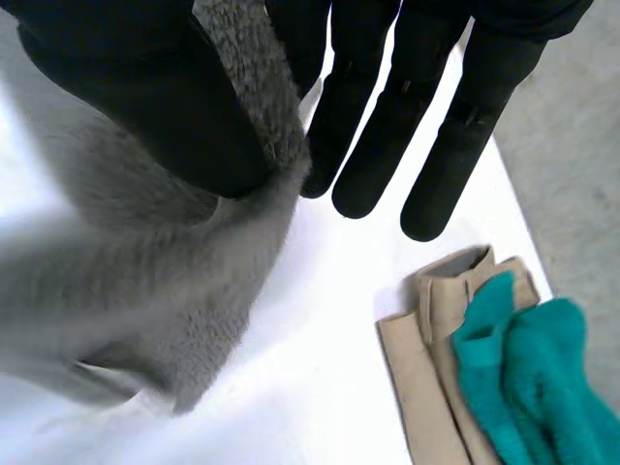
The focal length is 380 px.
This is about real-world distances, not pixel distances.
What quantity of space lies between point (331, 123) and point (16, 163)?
16.6 cm

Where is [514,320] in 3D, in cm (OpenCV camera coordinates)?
(19.5, 8.5, 35.4)

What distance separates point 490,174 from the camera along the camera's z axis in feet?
1.893

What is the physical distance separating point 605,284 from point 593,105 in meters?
0.265

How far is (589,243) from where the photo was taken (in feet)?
1.875

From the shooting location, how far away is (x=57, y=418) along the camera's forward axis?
18.3cm

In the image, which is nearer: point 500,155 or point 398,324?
point 398,324

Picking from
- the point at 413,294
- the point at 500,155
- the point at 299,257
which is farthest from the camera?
the point at 500,155

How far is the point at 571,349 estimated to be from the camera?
0.360 metres

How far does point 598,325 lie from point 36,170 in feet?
2.417

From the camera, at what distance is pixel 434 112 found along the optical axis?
501 millimetres

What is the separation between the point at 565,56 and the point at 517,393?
502mm

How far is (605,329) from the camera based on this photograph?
58.4cm

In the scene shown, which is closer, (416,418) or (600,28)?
(416,418)

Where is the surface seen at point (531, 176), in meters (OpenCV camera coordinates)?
(0.359, -0.084, 0.606)

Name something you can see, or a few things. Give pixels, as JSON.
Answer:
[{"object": "grey towel", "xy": [137, 263]}]

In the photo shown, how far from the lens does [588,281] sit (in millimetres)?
585

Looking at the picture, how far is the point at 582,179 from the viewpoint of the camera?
0.558 m
